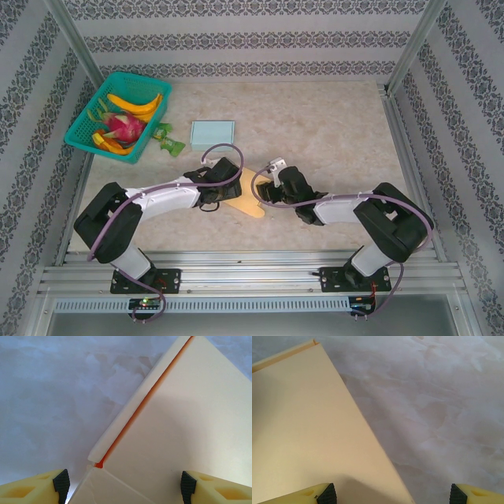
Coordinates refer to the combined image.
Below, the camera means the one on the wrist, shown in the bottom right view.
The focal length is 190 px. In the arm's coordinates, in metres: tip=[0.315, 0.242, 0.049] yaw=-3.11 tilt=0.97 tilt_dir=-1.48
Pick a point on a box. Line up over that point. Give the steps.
Box: pixel (296, 434)
Spot straight below the gripper: (394, 494)
Gap right in the image ≈ -0.057 m
Gap up in the image ≈ 0.034 m
Image right, in the arm's axes = (cos(yaw), sin(yaw)) = (cos(-3.11), sin(-3.11)) = (-1.000, -0.032)
Image up, in the arm's axes = (-sin(yaw), cos(yaw)) = (0.032, -1.000)
Move = gap right × image right + gap up × image up = -0.057 × (-1.000, -0.032) + 0.034 × (0.032, -1.000) = (0.058, -0.032) m
New position = tip + move = (0.315, 0.242) + (0.058, -0.032) = (0.373, 0.210) m
Length of the move = √(0.058² + (-0.032)²) = 0.066 m
Lined up to begin with (within 0.02 m)? 0.066 ≥ 0.02, so no
